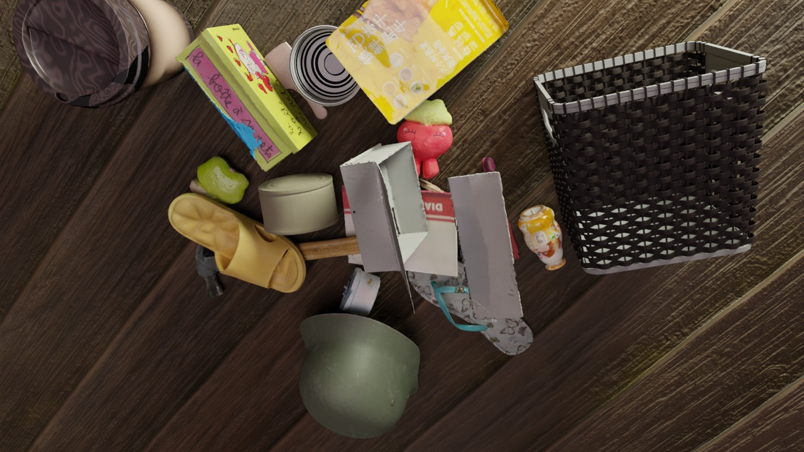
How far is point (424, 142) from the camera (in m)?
0.922
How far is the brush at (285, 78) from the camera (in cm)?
95.6
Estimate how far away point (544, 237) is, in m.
0.940
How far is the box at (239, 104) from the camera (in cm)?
91.8
